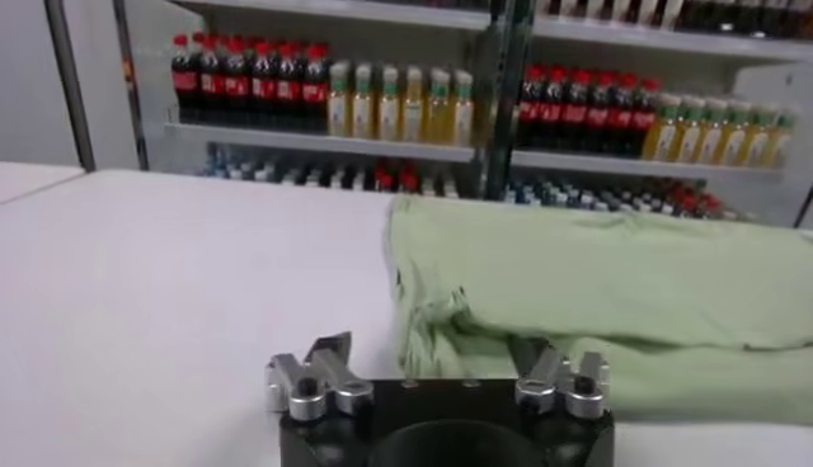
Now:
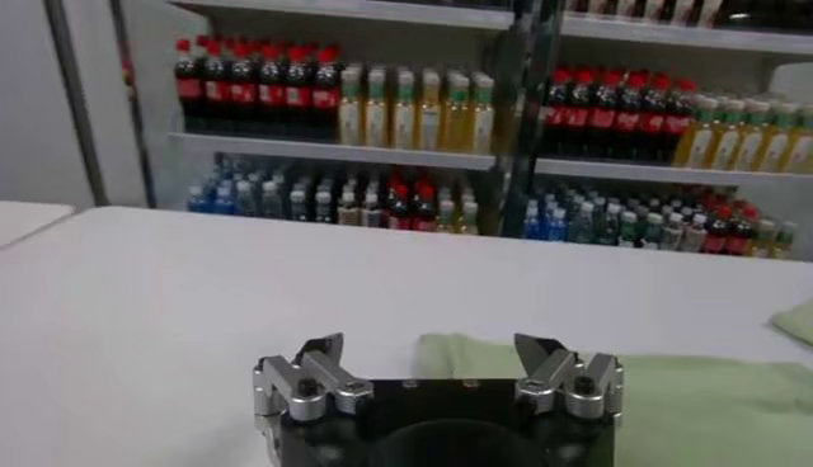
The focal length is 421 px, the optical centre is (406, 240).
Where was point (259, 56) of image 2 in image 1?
[253, 52]
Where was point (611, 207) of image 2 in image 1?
[584, 198]
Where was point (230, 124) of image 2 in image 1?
[224, 116]
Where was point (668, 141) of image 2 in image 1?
[636, 136]
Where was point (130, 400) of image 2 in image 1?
[145, 296]
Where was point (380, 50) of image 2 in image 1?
[368, 48]
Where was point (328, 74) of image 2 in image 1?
[317, 69]
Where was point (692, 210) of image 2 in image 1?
[661, 201]
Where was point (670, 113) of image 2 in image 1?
[637, 109]
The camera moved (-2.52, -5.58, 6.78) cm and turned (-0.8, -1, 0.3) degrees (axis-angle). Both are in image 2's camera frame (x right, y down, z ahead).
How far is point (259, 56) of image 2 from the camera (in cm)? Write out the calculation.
In image 1: (253, 52)
Lens distortion: small
Without the rotation = (253, 52) rotated by (0.8, 1, -0.3) degrees = (259, 47)
Disparity in y = 47 - 56 = -9 px, too small to triangulate
Depth by eye: about 110.2 cm
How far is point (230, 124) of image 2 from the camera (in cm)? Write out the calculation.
In image 1: (224, 116)
Lens distortion: small
Without the rotation = (224, 116) rotated by (0.8, 1, -0.3) degrees = (231, 111)
Disparity in y = 111 - 124 = -13 px
Pixels from centre = 111 - 240 = -129 px
Depth = (focal length * move down - pixels from centre * move ahead) / disparity = (421 * (-5.58) - (-129) * 6.78) / (-13) = (-2349.18 - (-874.62)) / (-13) = -1474.56 / (-13) = 113.4 cm
